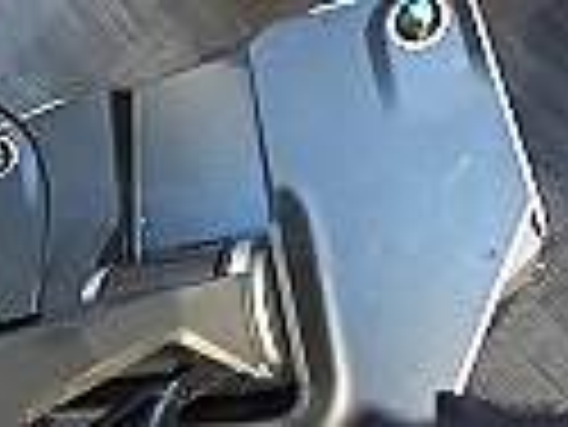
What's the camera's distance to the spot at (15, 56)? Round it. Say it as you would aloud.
eighty-three centimetres

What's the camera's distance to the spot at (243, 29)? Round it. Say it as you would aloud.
seventy-six centimetres

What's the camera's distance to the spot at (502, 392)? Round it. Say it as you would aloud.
sixty-one centimetres

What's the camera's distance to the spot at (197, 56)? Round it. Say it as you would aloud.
seventy-eight centimetres

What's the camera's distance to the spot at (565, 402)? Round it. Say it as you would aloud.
fifty-nine centimetres

